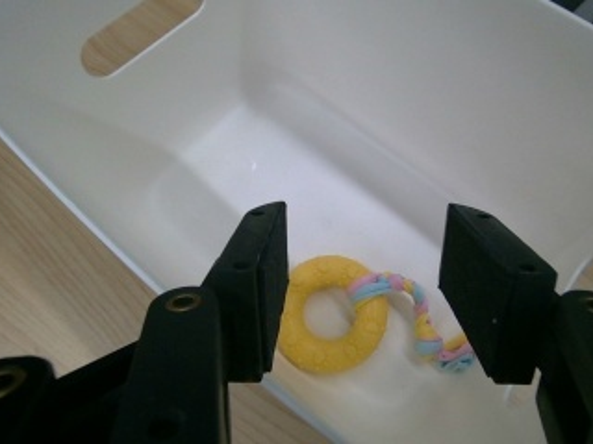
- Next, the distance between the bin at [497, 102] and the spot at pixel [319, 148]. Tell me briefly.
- I'd say 13.1 centimetres.
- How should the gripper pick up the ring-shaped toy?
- Close the fingers gently on the ring's band and lift it slowly so the attached rope comes along freely.
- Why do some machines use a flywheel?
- A flywheel stores rotational energy and helps keep the machine's speed steady.
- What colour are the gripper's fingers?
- Black.
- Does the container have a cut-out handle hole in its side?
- Yes, it does.
